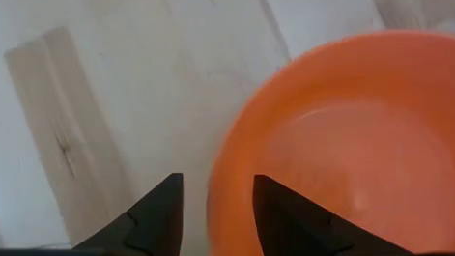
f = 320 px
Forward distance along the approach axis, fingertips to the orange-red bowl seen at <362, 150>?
Around 29 millimeters to go.
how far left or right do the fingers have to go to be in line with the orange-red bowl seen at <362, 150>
Looks like 65 millimeters right.
